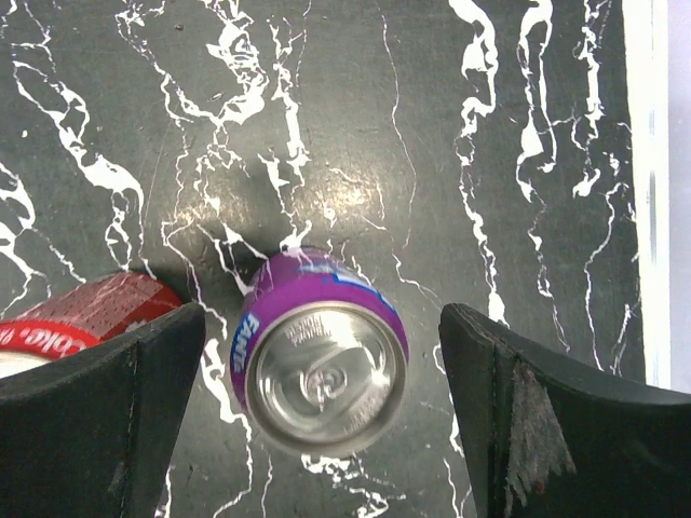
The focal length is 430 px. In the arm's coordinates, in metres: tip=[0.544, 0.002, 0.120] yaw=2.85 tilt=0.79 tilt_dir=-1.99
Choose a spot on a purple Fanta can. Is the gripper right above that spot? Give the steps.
Purple Fanta can: pixel (320, 350)
Going straight down, the gripper lands at: (323, 310)
Error right in the image ≈ -0.002 m
Error up in the image ≈ -0.009 m
Image right, in the arm's axes = (cos(yaw), sin(yaw)) = (cos(2.85), sin(2.85)) = (-0.958, 0.287)
Image up, in the arm's axes = (-sin(yaw), cos(yaw)) = (-0.287, -0.958)
Move = error right · image right + error up · image up = -0.002 · (-0.958, 0.287) + (-0.009) · (-0.287, -0.958) = (0.004, 0.008) m
Target = tip + move = (0.544, 0.002) + (0.004, 0.008) = (0.548, 0.010) m
Length of the move = √(0.004² + 0.008²) = 0.009 m
Lined up (within 0.02 m)? 0.009 < 0.02, so yes
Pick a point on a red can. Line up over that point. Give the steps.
Red can: pixel (111, 307)
Going straight down, the gripper lands at: (323, 310)
Error right in the image ≈ -0.082 m
Error up in the image ≈ -0.004 m
Image right, in the arm's axes = (cos(yaw), sin(yaw)) = (cos(2.85), sin(2.85)) = (-0.958, 0.287)
Image up, in the arm's axes = (-sin(yaw), cos(yaw)) = (-0.287, -0.958)
Move = error right · image right + error up · image up = -0.082 · (-0.958, 0.287) + (-0.004) · (-0.287, -0.958) = (0.080, -0.020) m
Target = tip + move = (0.544, 0.002) + (0.080, -0.020) = (0.624, -0.018) m
Length of the move = √(0.080² + (-0.020)²) = 0.082 m
Lined up to begin with (within 0.02 m)? 0.082 ≥ 0.02, so no
